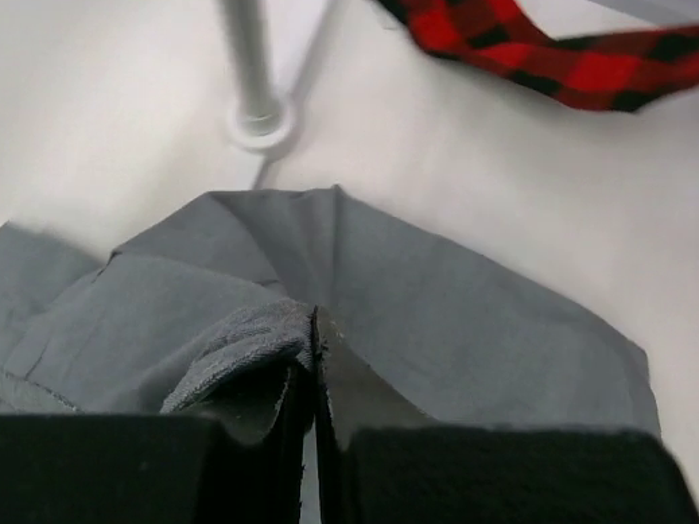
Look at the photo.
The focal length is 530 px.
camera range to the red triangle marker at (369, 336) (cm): Not in this picture.
